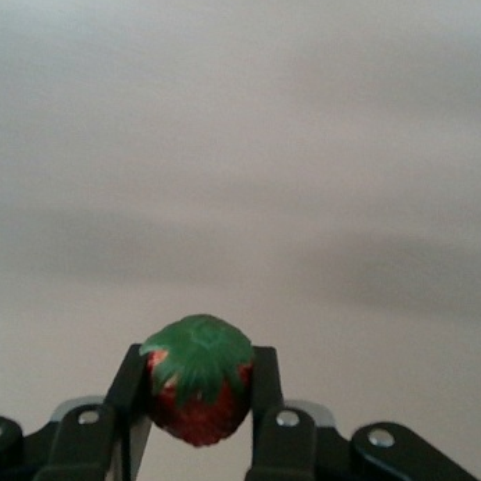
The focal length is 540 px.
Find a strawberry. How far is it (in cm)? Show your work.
Position in the image: (200, 355)
Edge pixels: (191, 315), (211, 444)
Span in the image = sqrt((211 - 191)^2 + (444 - 315)^2) = 131 px
Actual span: about 3.4 cm
Distance = focal length * actual span / span in the image = 540 * 3.4 / 131 = 14.0 cm
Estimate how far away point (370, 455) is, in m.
0.10
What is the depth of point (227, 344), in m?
0.15
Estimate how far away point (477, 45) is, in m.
0.21
